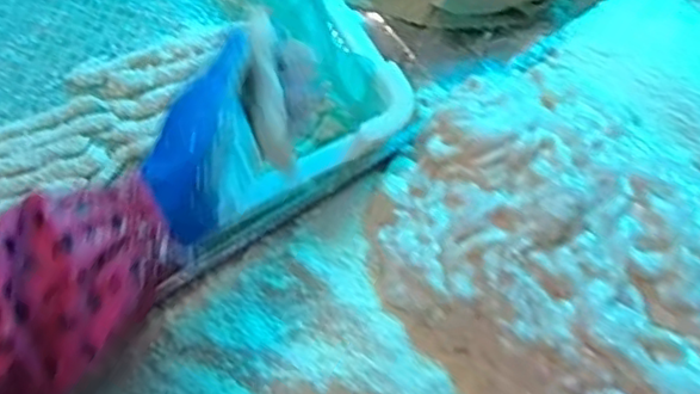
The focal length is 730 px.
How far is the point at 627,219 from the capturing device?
0.520 metres

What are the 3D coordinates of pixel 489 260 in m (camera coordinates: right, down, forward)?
(0.086, 0.039, 0.510)

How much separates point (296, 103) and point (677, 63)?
29.0 cm

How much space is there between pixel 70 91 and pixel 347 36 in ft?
0.725

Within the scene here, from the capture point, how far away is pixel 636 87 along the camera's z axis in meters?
0.578

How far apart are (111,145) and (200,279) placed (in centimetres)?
12.3

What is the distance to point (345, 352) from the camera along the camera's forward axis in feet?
1.670

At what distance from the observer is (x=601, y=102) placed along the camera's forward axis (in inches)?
22.06

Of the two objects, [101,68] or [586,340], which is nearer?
[586,340]

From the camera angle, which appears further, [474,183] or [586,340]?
[474,183]

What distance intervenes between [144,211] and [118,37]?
10.22 inches

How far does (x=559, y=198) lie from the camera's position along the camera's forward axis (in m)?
0.506

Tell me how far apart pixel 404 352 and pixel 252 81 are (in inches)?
8.20

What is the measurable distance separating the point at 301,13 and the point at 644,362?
333mm

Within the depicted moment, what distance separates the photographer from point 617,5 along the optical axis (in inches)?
24.62

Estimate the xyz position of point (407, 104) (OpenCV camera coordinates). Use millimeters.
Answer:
(38, -66, 524)

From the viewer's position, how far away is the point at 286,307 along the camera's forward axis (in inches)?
20.47

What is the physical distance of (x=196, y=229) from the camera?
380 mm

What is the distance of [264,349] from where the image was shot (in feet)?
1.671

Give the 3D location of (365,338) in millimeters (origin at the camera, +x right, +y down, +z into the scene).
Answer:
(6, 93, 513)
